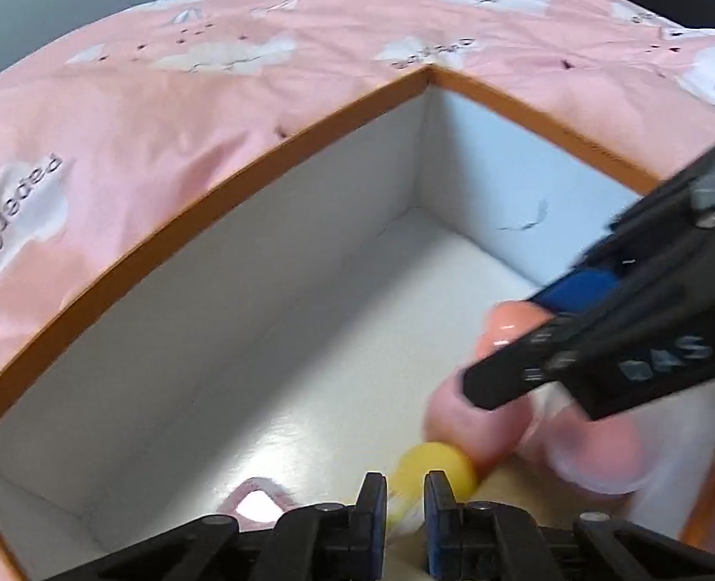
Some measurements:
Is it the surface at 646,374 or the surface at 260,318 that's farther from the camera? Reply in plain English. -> The surface at 260,318.
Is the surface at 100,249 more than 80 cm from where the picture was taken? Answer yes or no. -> no
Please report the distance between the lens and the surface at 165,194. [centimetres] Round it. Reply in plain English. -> Its depth is about 40 cm.
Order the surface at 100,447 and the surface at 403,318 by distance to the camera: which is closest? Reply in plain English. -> Pretty sure it's the surface at 100,447.
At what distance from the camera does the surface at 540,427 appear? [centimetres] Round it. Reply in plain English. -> Close to 21 cm.
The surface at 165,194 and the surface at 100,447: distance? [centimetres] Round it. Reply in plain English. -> Close to 24 cm.
